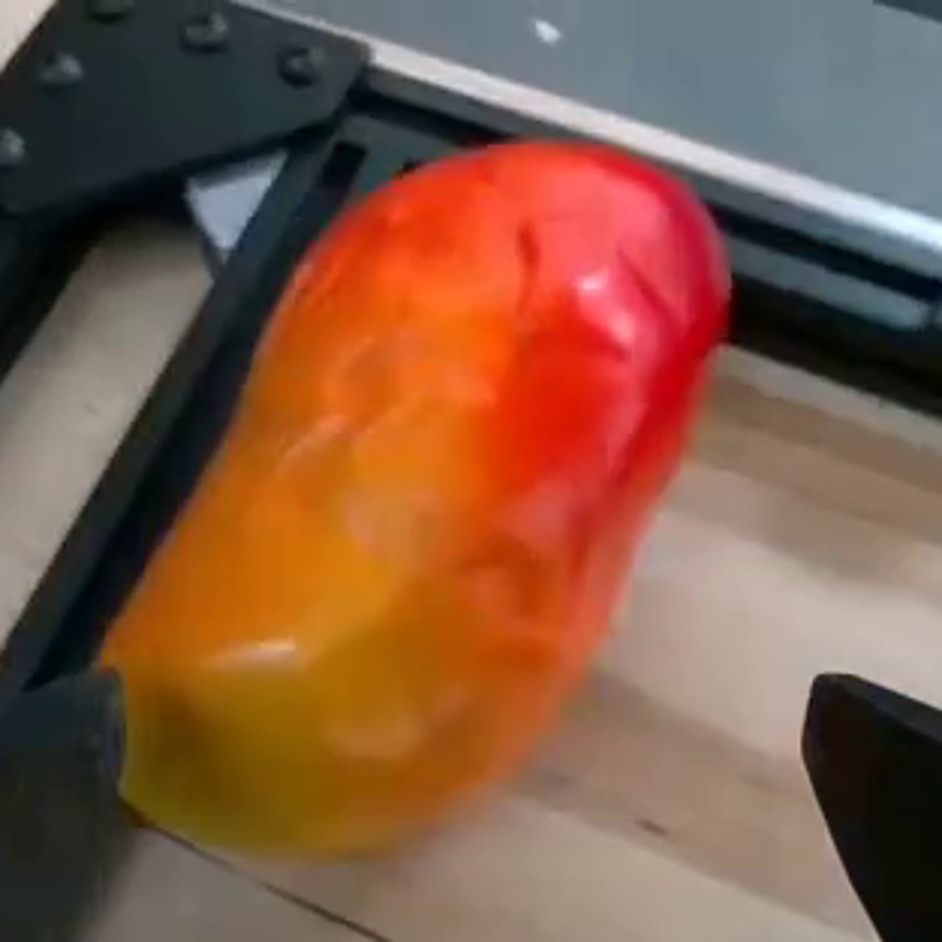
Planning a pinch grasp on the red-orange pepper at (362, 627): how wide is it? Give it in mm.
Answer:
59 millimeters
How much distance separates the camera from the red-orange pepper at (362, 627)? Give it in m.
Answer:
0.116 meters
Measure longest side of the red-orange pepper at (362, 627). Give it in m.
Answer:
0.110 meters
